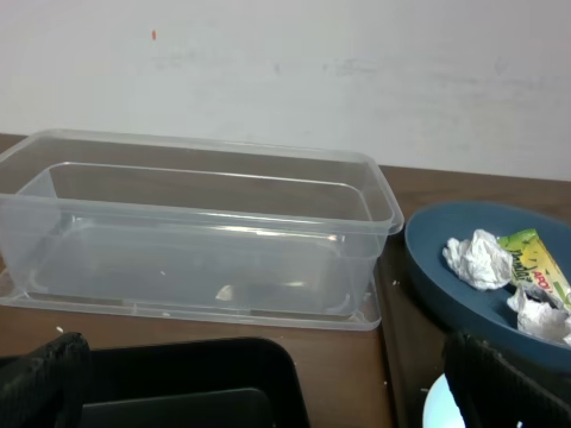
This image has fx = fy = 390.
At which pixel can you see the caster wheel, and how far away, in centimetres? I don't see a caster wheel.
Straight-line distance, the plain pale wall seen at (358, 60) to the spot at pixel (459, 278)? Use centimetres. Tell me briefly. Straight line: 33.0 cm.
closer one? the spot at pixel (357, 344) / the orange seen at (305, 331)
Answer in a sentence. This photo doesn't show any orange.
